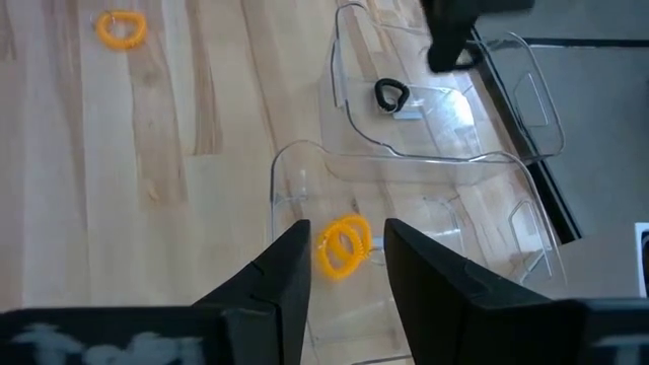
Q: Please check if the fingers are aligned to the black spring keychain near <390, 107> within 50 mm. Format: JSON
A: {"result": false}
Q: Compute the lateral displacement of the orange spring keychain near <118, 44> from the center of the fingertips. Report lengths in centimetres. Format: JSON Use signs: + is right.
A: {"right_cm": -24.0}
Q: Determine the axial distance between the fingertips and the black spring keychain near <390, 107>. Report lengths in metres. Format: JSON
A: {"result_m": 0.339}
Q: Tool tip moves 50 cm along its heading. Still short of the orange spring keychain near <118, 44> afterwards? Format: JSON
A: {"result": false}
